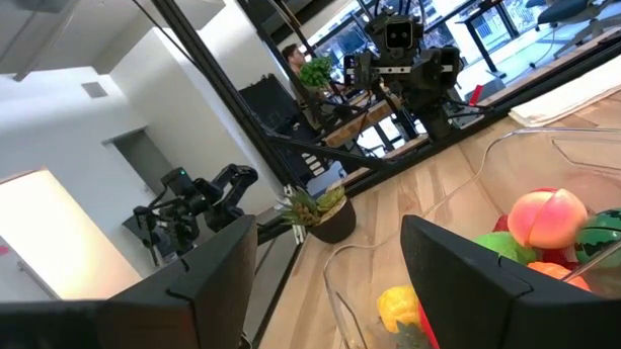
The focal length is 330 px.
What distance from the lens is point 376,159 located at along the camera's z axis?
0.760 meters

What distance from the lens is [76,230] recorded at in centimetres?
286.3

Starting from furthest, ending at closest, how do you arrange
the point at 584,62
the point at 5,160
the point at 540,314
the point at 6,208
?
the point at 5,160, the point at 6,208, the point at 584,62, the point at 540,314

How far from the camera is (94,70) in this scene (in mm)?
3865

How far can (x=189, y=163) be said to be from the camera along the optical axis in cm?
401.2

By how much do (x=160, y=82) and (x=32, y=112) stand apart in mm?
1247

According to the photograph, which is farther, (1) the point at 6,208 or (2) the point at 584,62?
(1) the point at 6,208

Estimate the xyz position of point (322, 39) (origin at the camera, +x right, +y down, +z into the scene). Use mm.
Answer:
(155, -1747, 4267)

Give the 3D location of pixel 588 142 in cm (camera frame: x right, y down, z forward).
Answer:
(35.7, -4.2, 42.4)

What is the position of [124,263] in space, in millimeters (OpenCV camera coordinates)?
(-1736, 830, 3039)

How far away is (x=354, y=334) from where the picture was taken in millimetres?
379

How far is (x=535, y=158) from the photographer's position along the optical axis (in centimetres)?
46.3

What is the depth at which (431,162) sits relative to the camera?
0.679 meters

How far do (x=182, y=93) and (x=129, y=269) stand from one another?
1.965 metres

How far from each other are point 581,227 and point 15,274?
3.266 m

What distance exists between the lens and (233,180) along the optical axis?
2.771 ft

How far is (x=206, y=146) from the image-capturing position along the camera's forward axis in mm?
3890

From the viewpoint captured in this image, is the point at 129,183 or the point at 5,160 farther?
the point at 129,183

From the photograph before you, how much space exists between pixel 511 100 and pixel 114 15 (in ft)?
12.522

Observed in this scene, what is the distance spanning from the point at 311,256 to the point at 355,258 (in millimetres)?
126

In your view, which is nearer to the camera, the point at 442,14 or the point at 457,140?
the point at 457,140

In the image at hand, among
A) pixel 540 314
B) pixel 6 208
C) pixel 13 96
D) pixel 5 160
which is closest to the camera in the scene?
pixel 540 314

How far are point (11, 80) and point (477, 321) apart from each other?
426.2 cm
